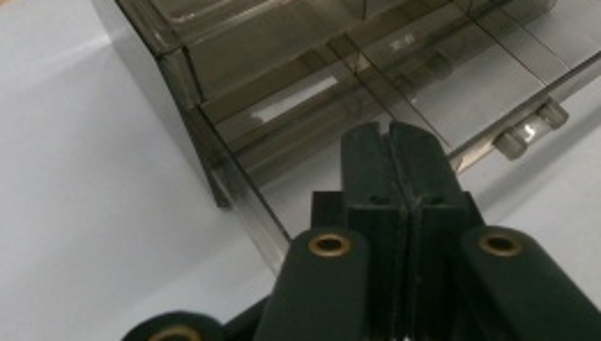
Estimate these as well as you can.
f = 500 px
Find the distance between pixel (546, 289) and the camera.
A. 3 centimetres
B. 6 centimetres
B.
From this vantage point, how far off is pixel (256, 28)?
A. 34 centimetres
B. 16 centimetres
B.
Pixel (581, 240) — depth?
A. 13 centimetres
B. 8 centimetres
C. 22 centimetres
C.
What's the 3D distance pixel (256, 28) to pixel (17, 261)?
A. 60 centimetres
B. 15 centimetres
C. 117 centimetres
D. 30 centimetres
B.
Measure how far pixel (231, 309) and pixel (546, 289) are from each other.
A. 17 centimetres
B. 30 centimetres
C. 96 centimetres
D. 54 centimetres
A.
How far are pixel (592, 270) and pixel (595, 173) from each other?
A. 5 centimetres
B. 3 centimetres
A.
